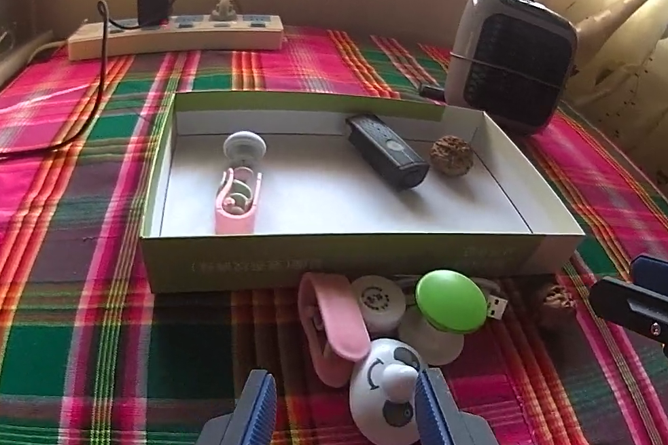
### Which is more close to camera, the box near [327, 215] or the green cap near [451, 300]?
the green cap

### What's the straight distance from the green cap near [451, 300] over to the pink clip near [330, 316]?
about 5.2 cm

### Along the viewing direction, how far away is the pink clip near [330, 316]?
about 16.5 cm

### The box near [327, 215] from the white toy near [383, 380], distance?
about 11.7 cm

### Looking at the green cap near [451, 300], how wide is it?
about 3.3 cm

